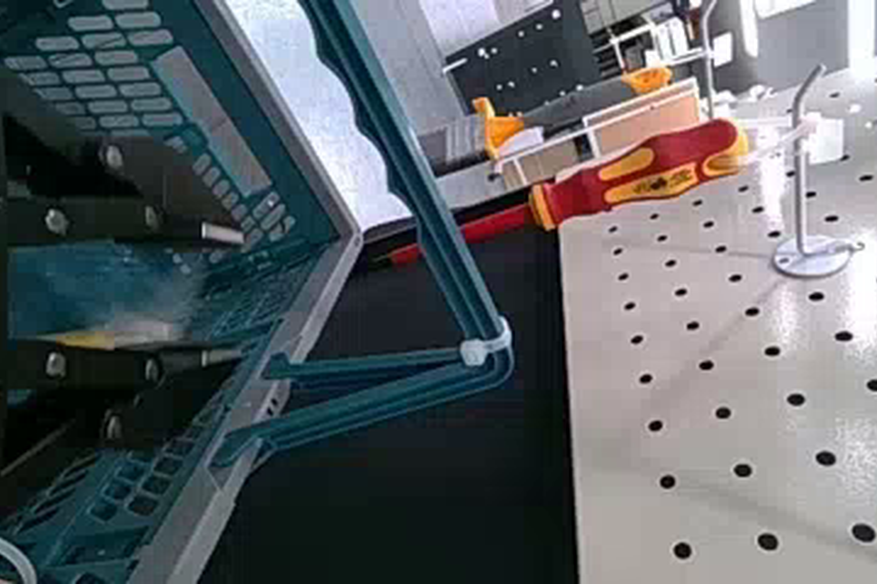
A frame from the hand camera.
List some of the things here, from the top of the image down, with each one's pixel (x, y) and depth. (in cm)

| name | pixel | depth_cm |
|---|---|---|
| orange black hand tool | [644, 81] | 38.3 |
| orange black hand tool | [668, 164] | 23.6 |
| white metal hook | [812, 256] | 27.1 |

